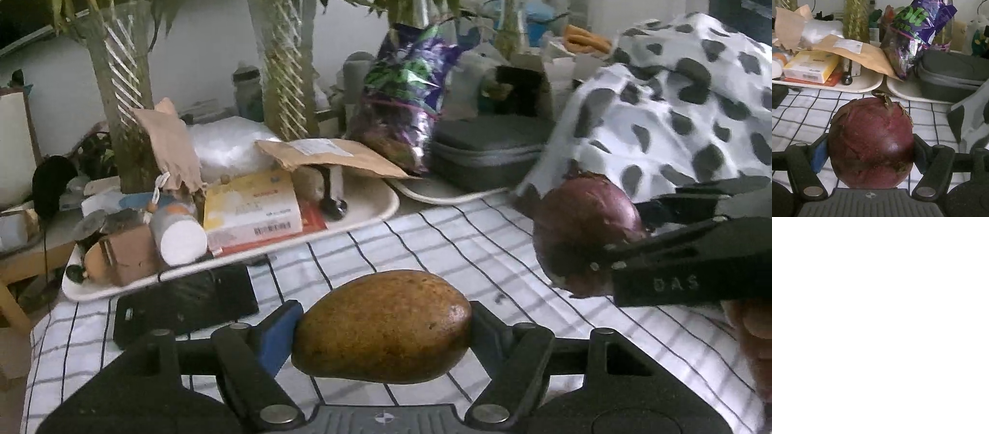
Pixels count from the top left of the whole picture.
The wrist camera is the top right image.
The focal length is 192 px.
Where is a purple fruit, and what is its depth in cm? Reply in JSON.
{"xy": [871, 142], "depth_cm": 10.5}
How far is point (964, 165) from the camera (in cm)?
7.5
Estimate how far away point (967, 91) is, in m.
0.322
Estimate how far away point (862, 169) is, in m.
0.104
